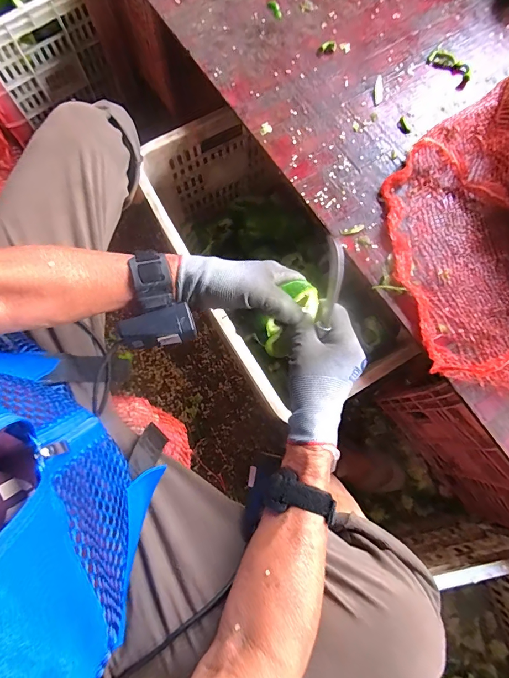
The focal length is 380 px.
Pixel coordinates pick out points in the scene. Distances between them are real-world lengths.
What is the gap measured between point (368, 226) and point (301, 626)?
45.2 cm

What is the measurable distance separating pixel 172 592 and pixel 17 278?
0.341 metres

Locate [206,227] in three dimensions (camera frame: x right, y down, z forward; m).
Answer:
(-0.113, -0.262, 0.871)

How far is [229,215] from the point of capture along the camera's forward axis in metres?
0.876

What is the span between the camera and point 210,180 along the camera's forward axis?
2.556 feet

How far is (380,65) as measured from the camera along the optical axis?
1.914ft

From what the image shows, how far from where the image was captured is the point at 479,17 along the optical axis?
0.612m

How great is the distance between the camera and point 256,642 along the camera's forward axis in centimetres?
30.1

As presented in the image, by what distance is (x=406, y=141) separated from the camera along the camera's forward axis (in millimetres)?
552

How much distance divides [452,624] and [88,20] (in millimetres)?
1320

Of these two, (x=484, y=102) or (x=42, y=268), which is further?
(x=484, y=102)

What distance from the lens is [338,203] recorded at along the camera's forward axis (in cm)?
52.7

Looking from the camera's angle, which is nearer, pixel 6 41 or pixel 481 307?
pixel 481 307

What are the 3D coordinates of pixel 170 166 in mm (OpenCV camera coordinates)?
(-156, -320, 684)

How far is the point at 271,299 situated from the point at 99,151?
0.322m

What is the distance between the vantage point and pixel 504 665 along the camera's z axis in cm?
66.1

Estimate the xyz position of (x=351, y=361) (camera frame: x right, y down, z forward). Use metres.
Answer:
(0.093, 0.021, 0.372)

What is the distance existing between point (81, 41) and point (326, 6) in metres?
0.520

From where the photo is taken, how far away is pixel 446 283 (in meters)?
0.503

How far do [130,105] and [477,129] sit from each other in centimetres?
78.3

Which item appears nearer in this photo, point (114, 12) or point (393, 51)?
point (393, 51)

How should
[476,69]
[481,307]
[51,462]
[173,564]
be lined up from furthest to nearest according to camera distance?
1. [476,69]
2. [481,307]
3. [173,564]
4. [51,462]

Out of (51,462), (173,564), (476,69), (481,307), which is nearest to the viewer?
(51,462)
